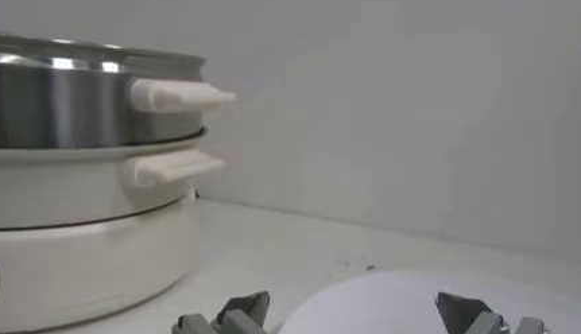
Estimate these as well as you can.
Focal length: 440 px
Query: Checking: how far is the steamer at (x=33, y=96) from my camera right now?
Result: Approximately 0.313 m.
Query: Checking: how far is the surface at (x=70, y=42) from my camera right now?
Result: Approximately 0.319 m.
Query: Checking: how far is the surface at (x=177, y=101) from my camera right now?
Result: Approximately 0.344 m.
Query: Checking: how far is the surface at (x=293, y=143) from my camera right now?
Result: Approximately 0.684 m.
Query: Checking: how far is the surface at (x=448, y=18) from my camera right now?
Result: Approximately 0.572 m.
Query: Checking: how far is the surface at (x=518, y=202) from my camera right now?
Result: Approximately 0.579 m.
